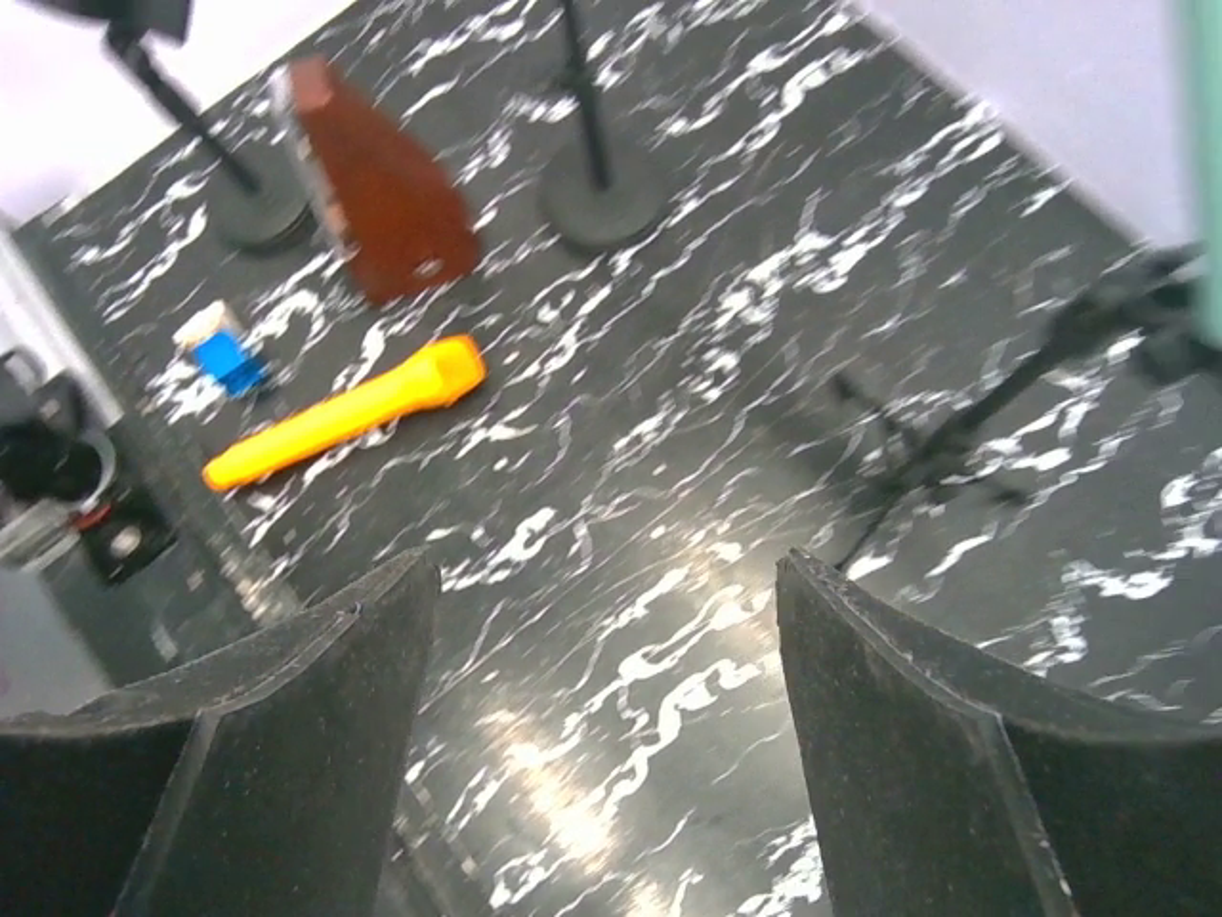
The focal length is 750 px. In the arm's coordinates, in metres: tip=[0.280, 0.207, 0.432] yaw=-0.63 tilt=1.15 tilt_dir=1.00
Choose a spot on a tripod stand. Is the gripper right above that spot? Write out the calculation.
Tripod stand: at (1142, 295)
Going straight down, the gripper lands at: (672, 650)
Error right in the picture: about 0.170 m
Error up in the picture: about 0.103 m
Picture right, in the arm's axes = (cos(yaw), sin(yaw)) = (cos(-0.63), sin(-0.63)) = (0.808, -0.589)
Picture up, in the arm's axes = (-sin(yaw), cos(yaw)) = (0.589, 0.808)
Move = error right * picture right + error up * picture up = 0.170 * (0.808, -0.589) + 0.103 * (0.589, 0.808) = (0.198, -0.017) m
Target = tip + move = (0.280, 0.207) + (0.198, -0.017) = (0.478, 0.190) m
Distance to move = sqrt(0.198^2 + (-0.017)^2) = 0.199 m
Lined up (within 0.02 m)? 0.199 >= 0.02, so no
